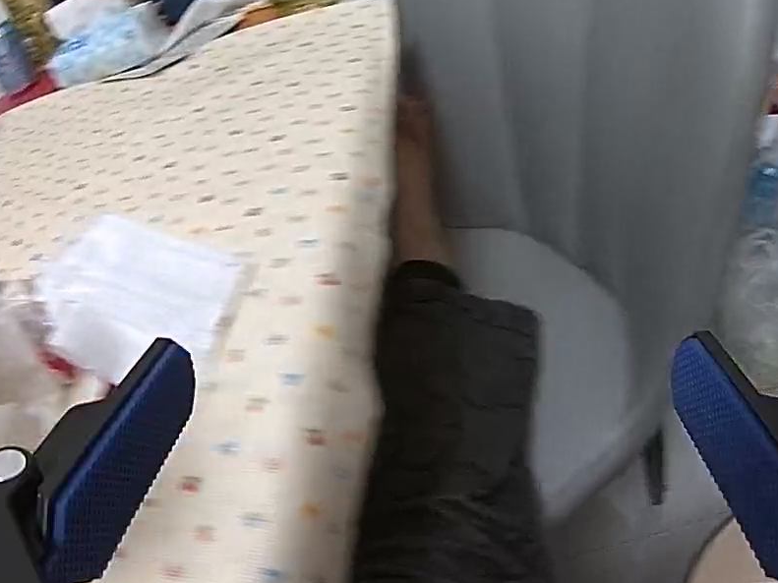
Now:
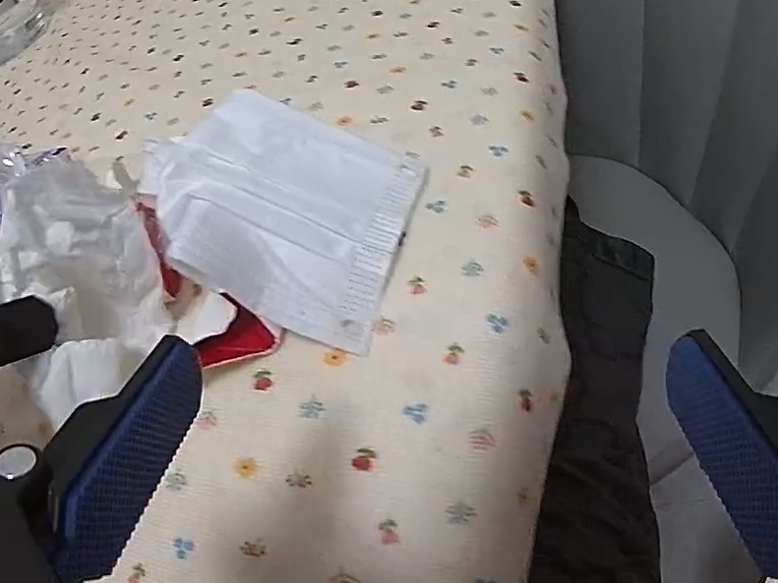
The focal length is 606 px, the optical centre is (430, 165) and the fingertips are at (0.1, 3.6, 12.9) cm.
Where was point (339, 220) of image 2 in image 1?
[178, 310]
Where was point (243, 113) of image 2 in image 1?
[108, 232]
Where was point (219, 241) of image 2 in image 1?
[89, 333]
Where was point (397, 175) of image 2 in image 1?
[224, 271]
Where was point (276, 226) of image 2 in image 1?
[131, 319]
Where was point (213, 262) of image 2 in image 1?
[86, 349]
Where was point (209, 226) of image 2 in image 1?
[82, 323]
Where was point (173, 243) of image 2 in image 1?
[56, 337]
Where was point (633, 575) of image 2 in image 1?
out of view
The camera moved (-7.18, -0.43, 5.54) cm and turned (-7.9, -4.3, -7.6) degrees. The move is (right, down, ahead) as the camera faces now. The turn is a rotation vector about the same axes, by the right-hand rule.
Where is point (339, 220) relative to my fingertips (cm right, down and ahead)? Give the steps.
Match in image 1: (178, 310)
Lens distortion: too large to triangulate
Depth ≈ 22.3 cm
Right of the camera = (x - centre x) * depth / focal length = (339 - 430) * 22.3 / 606 = -3.3 cm
Down from the camera = (y - centre y) * depth / focal length = (220 - 165) * 22.3 / 606 = 2.0 cm
Offset = (right, down, depth) - fingertips = (-3.3, 2.0, 22.3) - (0.1, 3.6, 12.9) = (-3.4, -1.6, 9.4) cm
Is that point where the fingertips would close? no
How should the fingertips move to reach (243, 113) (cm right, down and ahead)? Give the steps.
Match in image 1: (108, 232)
Lens distortion: too large to triangulate
Depth ≈ 24.6 cm
Right of the camera ≈ -7.9 cm
Down from the camera ≈ -2.2 cm
Offset = (right, down, depth) - fingertips = (-7.9, -2.2, 24.6) - (0.1, 3.6, 12.9) = (-8.0, -5.8, 11.7) cm
Is that point where the fingertips would close? no
